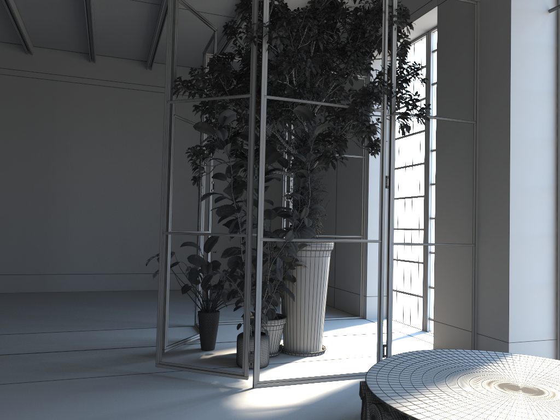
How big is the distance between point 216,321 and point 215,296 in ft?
0.79

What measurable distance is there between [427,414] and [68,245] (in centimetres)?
781

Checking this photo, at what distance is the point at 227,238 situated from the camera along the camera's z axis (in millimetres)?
9637

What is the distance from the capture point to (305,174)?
3.76 metres

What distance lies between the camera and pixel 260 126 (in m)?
3.78

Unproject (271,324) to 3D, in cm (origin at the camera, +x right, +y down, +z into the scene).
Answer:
(-8, 107, 453)

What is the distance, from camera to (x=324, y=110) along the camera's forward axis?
213 inches

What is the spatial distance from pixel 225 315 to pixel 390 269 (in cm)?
325

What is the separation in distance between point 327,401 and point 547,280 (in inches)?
89.1

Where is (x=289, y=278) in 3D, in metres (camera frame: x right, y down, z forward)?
(0.09, 0.65, 4.59)

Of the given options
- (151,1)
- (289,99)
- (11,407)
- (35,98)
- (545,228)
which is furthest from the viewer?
(35,98)

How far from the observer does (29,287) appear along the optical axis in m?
8.43

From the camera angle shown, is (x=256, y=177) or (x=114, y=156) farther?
(x=114, y=156)

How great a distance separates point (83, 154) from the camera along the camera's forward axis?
28.8 ft

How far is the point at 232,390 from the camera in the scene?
363 cm

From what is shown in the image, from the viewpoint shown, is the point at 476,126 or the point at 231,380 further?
the point at 476,126

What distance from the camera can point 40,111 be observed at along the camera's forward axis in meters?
8.57

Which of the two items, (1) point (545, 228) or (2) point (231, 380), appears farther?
(1) point (545, 228)

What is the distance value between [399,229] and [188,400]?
4.06m

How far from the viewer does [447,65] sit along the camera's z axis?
16.2 feet

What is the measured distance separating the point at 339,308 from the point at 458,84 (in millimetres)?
3903

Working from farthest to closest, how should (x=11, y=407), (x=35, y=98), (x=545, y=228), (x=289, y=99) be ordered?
(x=35, y=98)
(x=545, y=228)
(x=289, y=99)
(x=11, y=407)

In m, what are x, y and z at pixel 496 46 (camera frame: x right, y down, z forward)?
(1.93, -1.45, 4.31)
